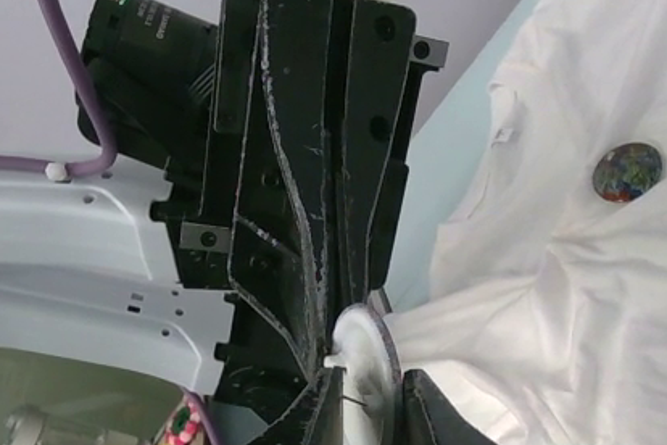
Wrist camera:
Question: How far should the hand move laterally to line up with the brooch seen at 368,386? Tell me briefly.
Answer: Maybe 1 mm to the left.

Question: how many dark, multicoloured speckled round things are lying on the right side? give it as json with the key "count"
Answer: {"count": 1}

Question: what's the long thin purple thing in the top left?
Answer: a cable

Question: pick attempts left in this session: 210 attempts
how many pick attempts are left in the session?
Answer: 210 attempts

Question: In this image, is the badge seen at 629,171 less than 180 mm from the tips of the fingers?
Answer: Nope

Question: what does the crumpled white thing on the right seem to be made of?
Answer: it looks like it's made of soft fabric.

